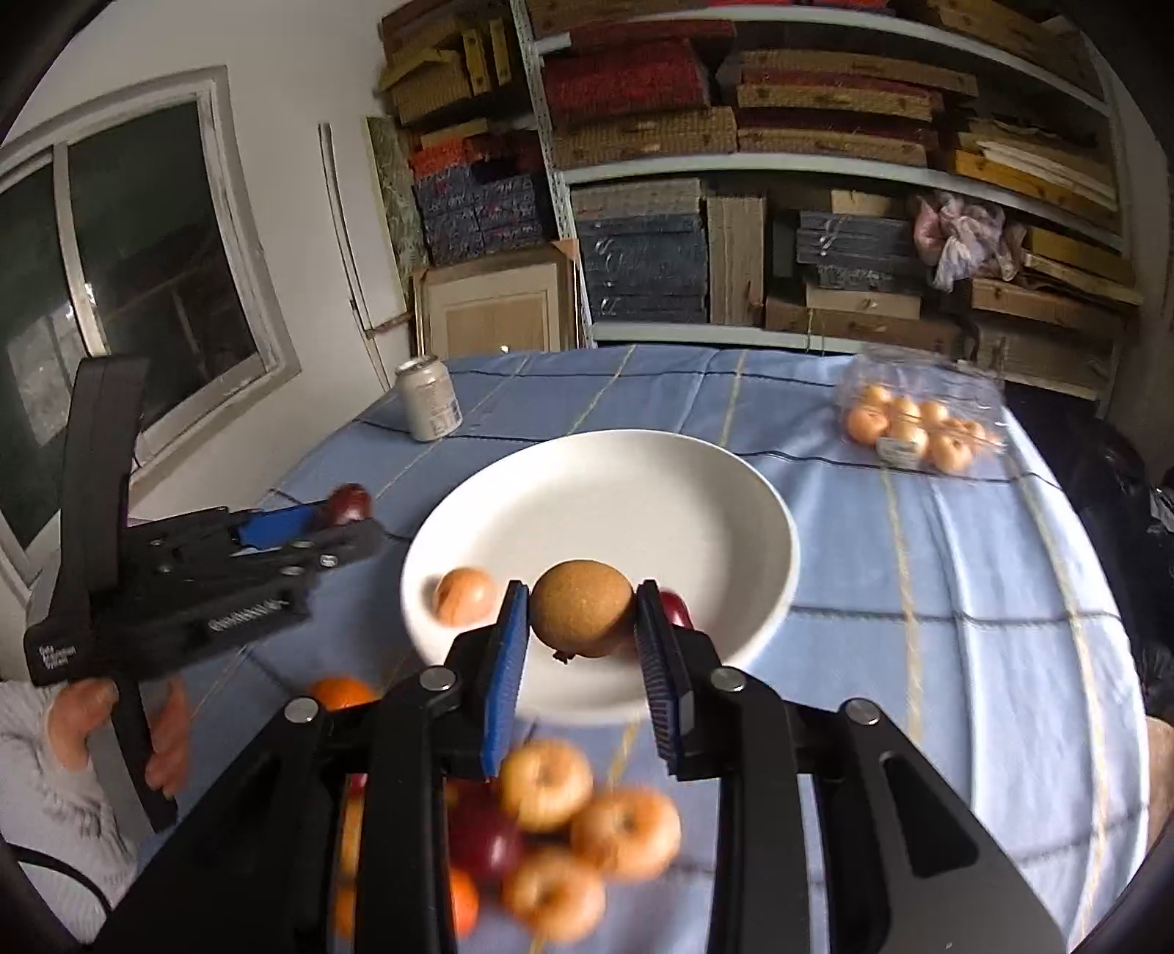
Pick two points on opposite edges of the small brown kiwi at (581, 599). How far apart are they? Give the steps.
Real size ≈ 2.8 cm
Endpoints: (576, 559), (589, 657)
Size in pixels = √((589 − 576)² + (657 − 559)²) = 99 px
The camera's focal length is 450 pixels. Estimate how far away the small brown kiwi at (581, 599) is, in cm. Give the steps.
Distance = focal length × real size ÷ size in pixels = 450 × 2.8 ÷ 99 = 12.7 cm
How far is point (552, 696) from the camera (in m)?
0.21
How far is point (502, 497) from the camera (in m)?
0.37
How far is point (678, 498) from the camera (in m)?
0.35
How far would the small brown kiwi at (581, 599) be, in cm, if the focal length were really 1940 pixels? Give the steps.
Distance = focal length × real size ÷ size in pixels = 1940 × 2.8 ÷ 99 = 54.9 cm
